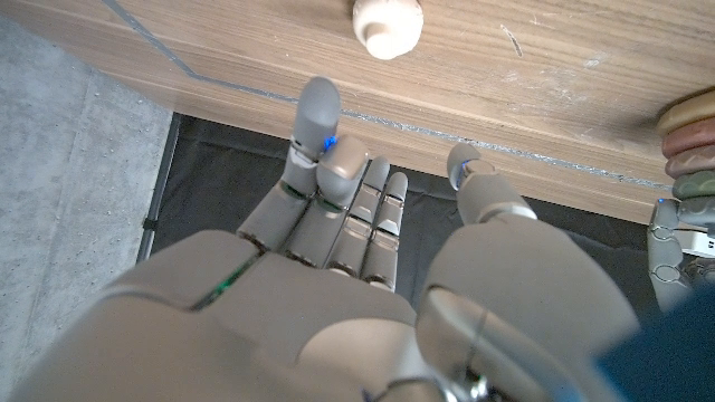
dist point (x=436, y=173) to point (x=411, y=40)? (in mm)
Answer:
450 mm
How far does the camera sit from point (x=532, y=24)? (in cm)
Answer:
16 cm
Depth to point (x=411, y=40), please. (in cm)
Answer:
18 cm
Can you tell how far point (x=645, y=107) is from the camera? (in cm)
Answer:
22 cm
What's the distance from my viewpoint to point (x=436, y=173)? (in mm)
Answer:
601 mm
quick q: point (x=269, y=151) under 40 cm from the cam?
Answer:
no
